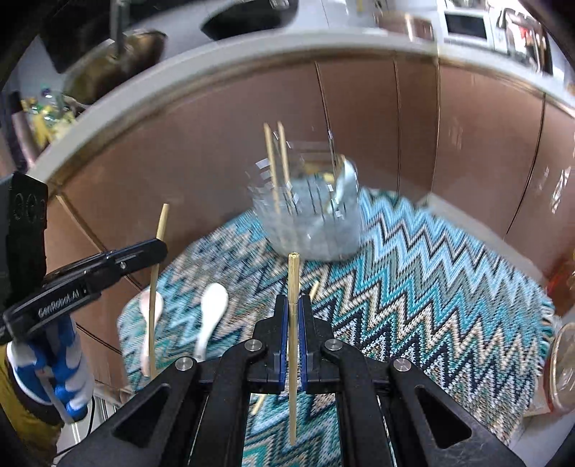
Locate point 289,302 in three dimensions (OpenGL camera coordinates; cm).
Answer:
(-0.2, -3.1, -11.8)

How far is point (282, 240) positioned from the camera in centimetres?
32.3

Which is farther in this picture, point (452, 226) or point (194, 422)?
point (452, 226)

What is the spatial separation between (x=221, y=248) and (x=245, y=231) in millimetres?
57

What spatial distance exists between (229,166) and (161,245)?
294 millimetres

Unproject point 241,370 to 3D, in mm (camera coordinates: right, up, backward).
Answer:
(-17, -42, -65)

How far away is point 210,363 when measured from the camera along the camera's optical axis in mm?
70

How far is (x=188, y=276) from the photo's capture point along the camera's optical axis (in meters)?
0.37

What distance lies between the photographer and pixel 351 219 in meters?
0.28

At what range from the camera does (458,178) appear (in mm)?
745

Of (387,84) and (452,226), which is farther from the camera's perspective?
(387,84)

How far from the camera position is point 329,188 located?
0.24m

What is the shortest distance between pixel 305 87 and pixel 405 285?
41.8cm

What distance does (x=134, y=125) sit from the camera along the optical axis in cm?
25.7

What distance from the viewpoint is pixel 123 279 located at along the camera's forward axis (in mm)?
392

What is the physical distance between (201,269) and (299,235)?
19.6 centimetres

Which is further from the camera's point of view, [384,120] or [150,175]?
[384,120]
